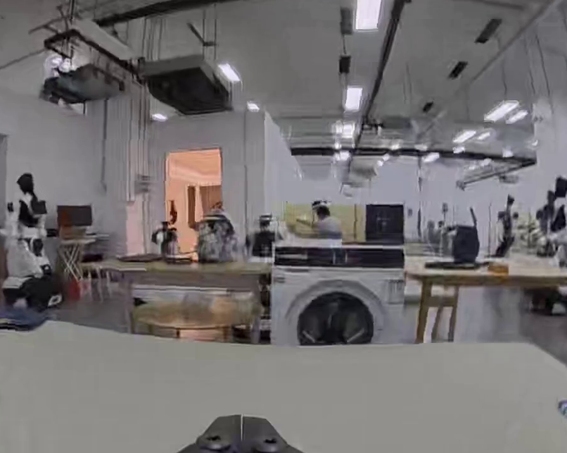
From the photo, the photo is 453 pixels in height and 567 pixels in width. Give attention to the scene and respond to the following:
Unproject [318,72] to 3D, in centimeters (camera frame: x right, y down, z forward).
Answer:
(95.0, -393.6, 872.1)

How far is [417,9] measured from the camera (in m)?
6.312

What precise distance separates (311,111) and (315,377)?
8765 millimetres

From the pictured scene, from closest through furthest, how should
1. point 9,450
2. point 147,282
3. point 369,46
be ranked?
point 9,450
point 147,282
point 369,46

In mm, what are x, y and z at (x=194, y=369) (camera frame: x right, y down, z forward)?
(-231, 376, 873)

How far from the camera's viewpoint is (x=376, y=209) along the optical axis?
8.171 m

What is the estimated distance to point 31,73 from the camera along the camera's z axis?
5.507 m

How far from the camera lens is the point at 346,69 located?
8.723 m

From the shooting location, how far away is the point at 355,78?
888.8 cm

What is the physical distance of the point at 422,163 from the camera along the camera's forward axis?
27.886ft

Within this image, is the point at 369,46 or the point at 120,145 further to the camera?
the point at 369,46

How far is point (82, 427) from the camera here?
529 mm

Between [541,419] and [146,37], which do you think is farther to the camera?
[146,37]

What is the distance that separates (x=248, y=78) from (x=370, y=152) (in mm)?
3669

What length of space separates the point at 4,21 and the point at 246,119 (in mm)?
5521

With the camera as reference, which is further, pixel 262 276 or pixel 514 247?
pixel 514 247

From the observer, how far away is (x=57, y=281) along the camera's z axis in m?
3.530

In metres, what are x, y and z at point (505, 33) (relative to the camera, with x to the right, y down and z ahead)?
(5.088, -4.406, 6.499)

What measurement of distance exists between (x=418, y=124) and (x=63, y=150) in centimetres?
788.8

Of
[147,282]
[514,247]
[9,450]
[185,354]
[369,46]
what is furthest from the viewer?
[369,46]

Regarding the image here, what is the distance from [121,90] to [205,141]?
188.7 cm

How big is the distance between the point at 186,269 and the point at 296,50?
26.142 ft

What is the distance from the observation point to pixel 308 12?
6678 mm
